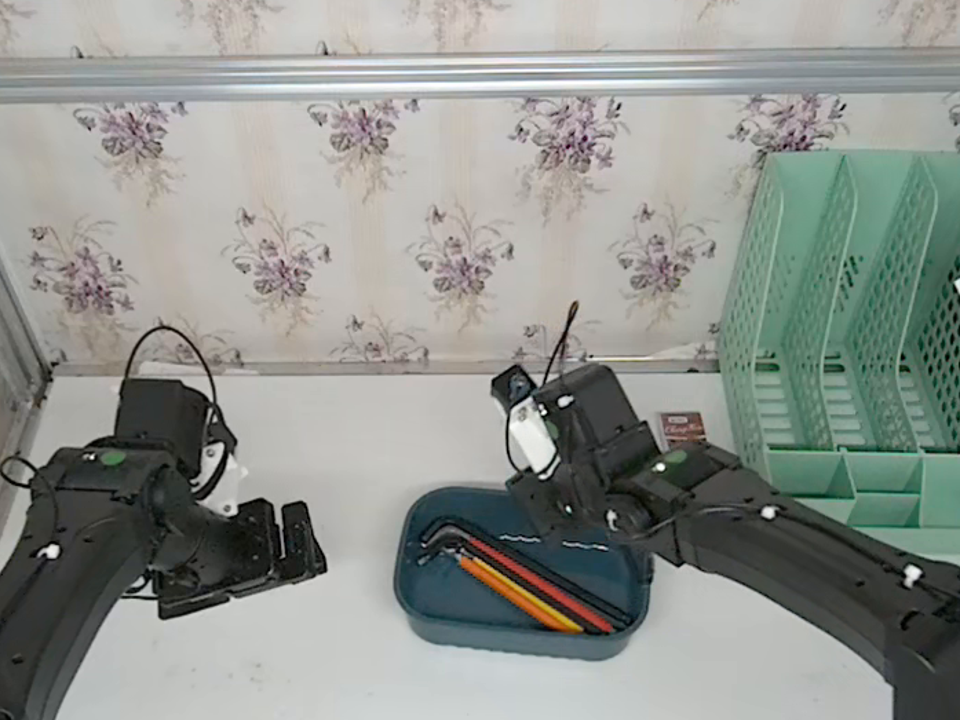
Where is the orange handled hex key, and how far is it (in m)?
(519, 602), 1.007 m
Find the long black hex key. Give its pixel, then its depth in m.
(445, 521), 1.049 m
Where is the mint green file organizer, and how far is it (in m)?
(909, 344), 1.248 m
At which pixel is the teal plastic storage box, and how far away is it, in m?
(449, 607), 1.062 m
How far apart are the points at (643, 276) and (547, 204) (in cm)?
15.7
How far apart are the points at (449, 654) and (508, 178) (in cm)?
51.1
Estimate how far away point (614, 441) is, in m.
0.727
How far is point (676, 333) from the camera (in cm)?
124.7
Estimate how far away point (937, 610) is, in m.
0.532
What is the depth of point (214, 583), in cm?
76.4
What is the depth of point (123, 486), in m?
0.606
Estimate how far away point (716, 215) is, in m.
1.136
